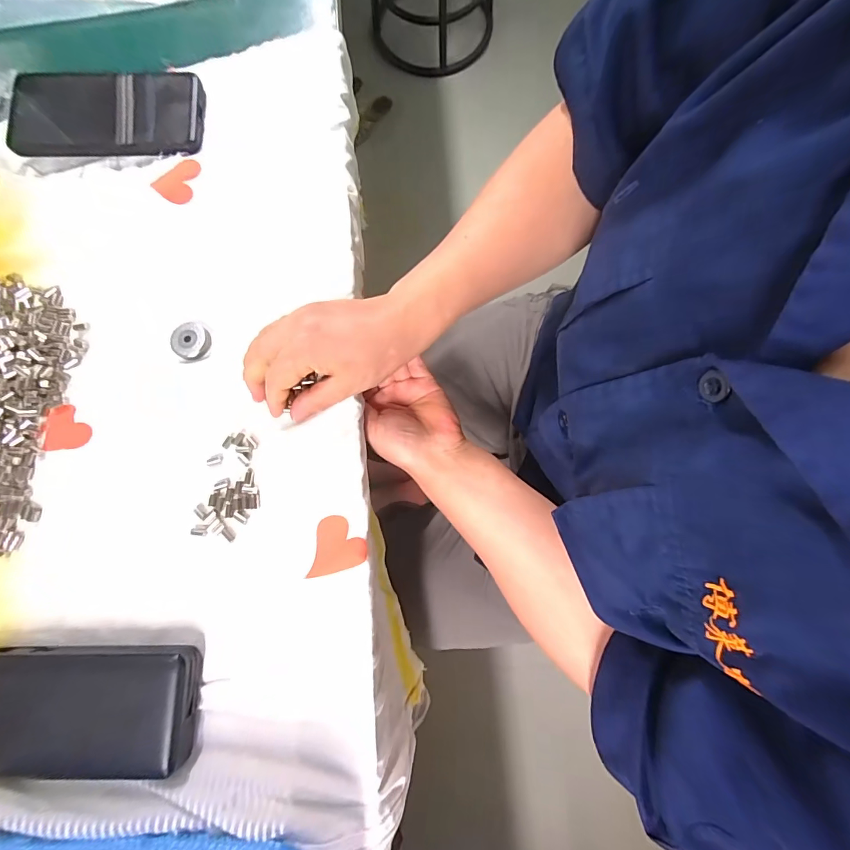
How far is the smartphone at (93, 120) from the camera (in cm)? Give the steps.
Edge pixels: (8, 116), (204, 114)
True size parallel to the image plane ≈ 17.2 cm
Size in pixels = sqrt((204 - 8)^2 + (116 - 114)^2) = 196 px
Focal length ≈ 410 px
Depth = focal length * true size / size in pixels = 410 * 17.2 / 196 = 36.0 cm
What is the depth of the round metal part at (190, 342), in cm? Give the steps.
Edge pixels: (169, 342), (212, 342)
True size parallel to the image plane ≈ 3.4 cm
Size in pixels = 212 - 169 = 43 px
Depth = focal length * true size / size in pixels = 410 * 3.4 / 43 = 32.4 cm
